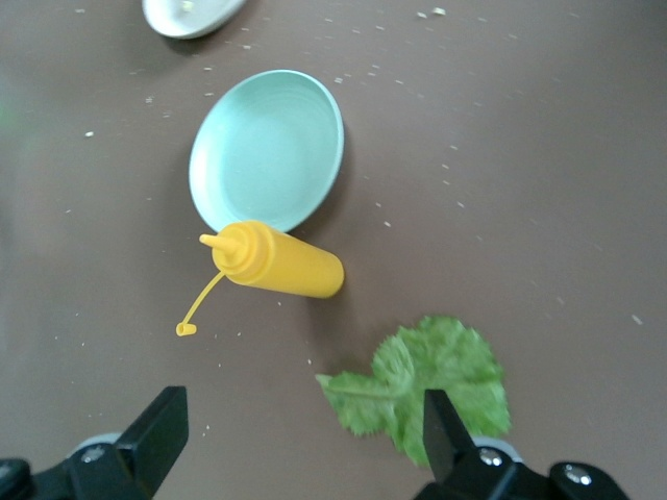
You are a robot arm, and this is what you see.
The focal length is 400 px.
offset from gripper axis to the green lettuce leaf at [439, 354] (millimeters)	right by 101 and down by 50
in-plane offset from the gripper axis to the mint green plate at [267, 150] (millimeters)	left by 66 and up by 141
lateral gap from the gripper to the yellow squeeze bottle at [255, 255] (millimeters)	left by 42
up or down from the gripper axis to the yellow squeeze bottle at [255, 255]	up
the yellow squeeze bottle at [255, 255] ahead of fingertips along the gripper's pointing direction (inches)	4.5
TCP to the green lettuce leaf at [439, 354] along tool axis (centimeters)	17.7
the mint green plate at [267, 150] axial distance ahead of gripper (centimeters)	32.2
